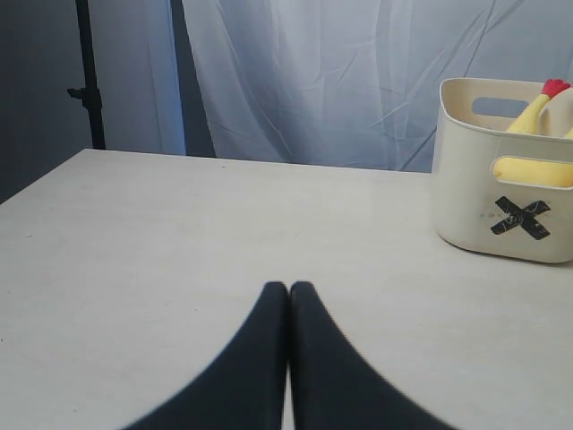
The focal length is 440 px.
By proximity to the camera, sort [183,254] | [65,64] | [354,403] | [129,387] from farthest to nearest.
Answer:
[65,64]
[183,254]
[129,387]
[354,403]

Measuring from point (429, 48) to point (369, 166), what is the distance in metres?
0.239

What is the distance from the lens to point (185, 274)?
0.443m

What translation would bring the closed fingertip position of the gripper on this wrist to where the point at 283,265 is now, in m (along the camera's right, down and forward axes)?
(-0.004, 0.042, 0.341)

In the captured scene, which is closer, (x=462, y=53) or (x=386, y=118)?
(x=462, y=53)

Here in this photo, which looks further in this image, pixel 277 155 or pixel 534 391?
pixel 277 155

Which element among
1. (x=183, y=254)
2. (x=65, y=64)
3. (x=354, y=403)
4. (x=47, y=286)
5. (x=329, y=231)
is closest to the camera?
(x=354, y=403)

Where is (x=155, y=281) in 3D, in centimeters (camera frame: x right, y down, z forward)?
(-12.7, 8.5, 43.2)

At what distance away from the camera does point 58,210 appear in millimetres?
552

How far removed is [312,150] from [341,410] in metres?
0.843

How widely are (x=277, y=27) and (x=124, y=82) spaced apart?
41.9 centimetres

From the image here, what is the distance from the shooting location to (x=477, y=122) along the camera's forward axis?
639 mm

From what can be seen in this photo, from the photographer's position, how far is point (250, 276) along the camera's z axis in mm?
443

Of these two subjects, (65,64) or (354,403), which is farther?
(65,64)

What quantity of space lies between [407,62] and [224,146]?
1.438ft

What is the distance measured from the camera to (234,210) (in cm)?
56.0

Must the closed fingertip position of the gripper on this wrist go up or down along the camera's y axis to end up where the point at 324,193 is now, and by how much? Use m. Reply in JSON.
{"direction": "up", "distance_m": 0.033}

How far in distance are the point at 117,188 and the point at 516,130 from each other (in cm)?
50.9

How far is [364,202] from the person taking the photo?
588 millimetres

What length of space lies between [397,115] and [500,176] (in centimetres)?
37.0

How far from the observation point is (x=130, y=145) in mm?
1096

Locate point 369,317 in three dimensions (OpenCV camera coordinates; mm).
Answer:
(75, 110, 396)

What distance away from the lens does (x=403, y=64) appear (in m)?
0.756

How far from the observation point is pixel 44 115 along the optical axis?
3.303ft

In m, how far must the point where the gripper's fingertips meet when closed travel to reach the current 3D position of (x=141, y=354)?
0.279

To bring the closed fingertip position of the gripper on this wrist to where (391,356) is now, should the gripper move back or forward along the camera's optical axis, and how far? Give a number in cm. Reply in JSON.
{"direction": "forward", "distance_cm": 23.8}

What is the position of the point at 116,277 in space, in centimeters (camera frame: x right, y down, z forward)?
(-16.7, 8.1, 43.8)
